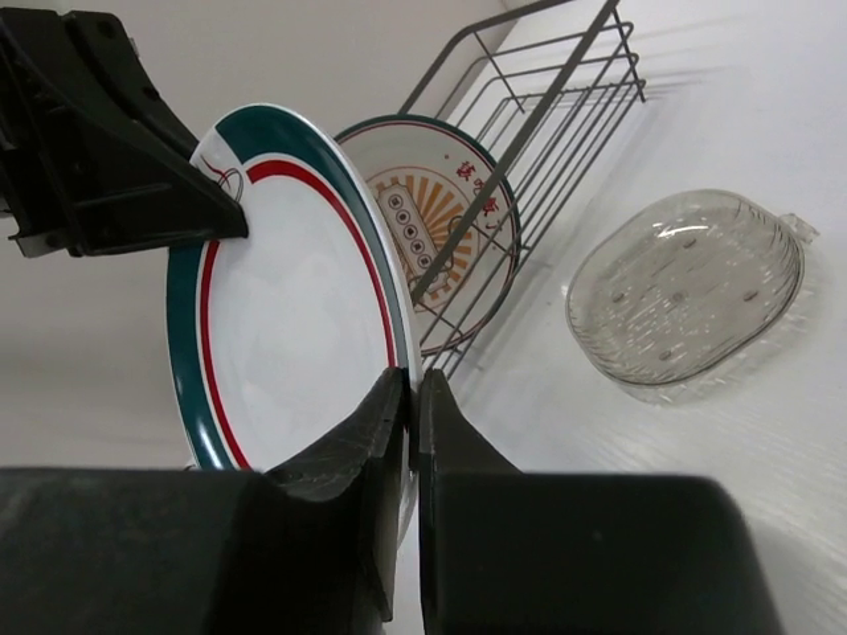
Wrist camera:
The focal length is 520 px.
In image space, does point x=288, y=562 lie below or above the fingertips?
Point x=288, y=562 appears below the fingertips in the image.
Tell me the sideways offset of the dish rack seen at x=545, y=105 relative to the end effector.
Probably 89 mm to the right.
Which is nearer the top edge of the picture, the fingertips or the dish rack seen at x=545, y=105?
The dish rack seen at x=545, y=105 is nearer the top of the picture than the fingertips.
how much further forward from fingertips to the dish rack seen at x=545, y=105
Roughly 298 mm ahead of the tips.
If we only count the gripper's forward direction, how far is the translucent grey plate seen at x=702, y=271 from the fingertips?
169 mm ahead.
